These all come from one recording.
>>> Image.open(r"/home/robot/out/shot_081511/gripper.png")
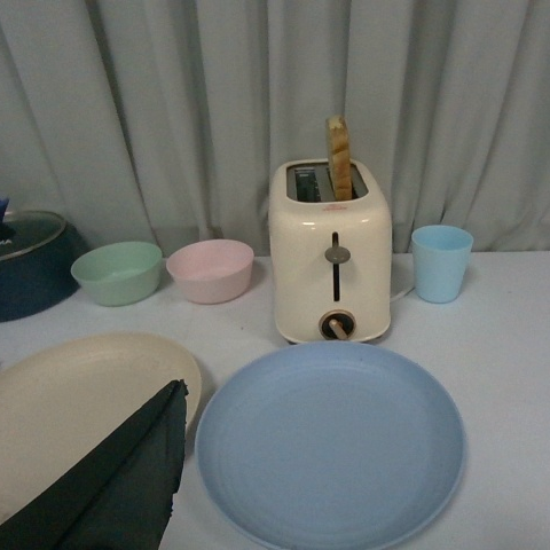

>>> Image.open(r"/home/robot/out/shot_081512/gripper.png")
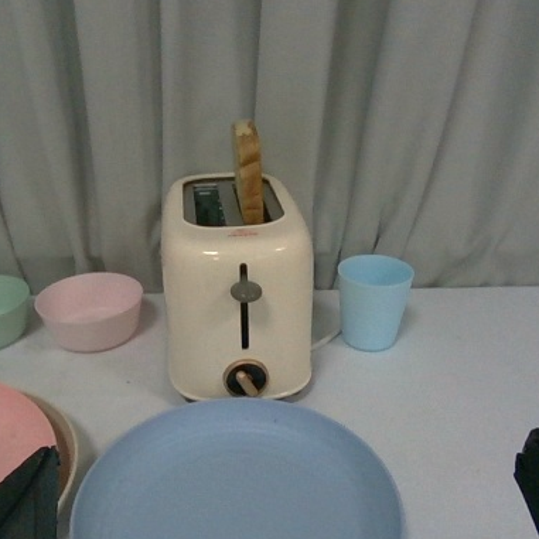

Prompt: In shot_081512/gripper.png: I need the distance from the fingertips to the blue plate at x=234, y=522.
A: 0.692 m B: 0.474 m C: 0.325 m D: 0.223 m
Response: C

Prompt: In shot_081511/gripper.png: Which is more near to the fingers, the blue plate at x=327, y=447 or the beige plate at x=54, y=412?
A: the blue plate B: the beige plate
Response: A

